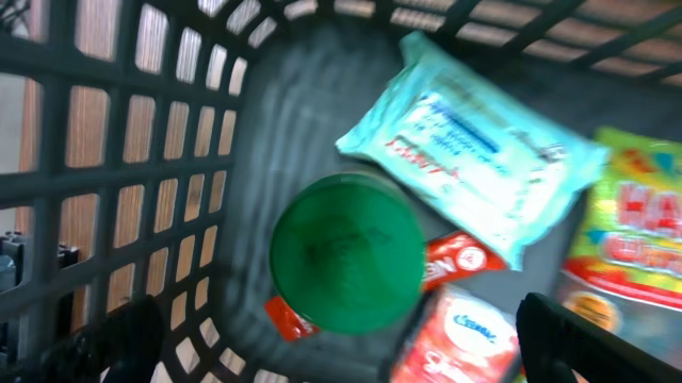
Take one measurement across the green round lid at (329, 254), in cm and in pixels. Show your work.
Real span ≈ 6.3 cm
Opposite edges: (270, 254), (424, 254)
Span in pixels = 424 − 270 = 154 px
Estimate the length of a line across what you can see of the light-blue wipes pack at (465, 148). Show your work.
Real span ≈ 12.0 cm
Opposite edges: (381, 95), (566, 213)
Span in pixels = √((566 − 381)² + (213 − 95)²) = 219 px
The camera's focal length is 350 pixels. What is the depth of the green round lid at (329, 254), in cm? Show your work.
Depth = focal length × real span / span in pixels = 350 × 6.3 / 154 = 14.3 cm
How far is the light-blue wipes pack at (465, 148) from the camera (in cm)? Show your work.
Depth = focal length × real span / span in pixels = 350 × 12.0 / 219 = 19.2 cm
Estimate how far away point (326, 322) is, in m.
0.145
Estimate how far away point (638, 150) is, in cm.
19.2
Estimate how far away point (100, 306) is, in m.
0.136
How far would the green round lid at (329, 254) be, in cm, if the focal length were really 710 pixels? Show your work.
Depth = focal length × real span / span in pixels = 710 × 6.3 / 154 = 29.0 cm
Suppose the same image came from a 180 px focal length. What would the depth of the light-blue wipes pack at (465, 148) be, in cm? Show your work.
Depth = focal length × real span / span in pixels = 180 × 12.0 / 219 = 9.9 cm
